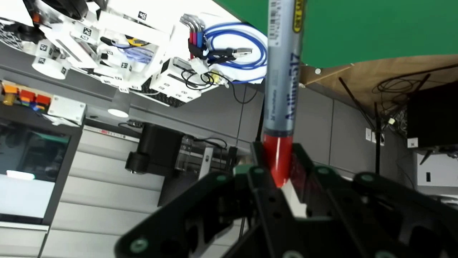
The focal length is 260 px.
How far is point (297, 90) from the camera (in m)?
0.141
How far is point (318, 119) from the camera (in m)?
2.280
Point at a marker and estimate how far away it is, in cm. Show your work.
Location: (285, 32)
Edge pixels: (265, 92), (297, 93)
Apparent span = √((297 - 265)² + (93 - 92)²) = 32 px
Actual span ≈ 1.7 cm
Distance = focal length · actual span / apparent span = 260 · 1.7 / 32 = 13.8 cm
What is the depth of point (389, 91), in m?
2.336
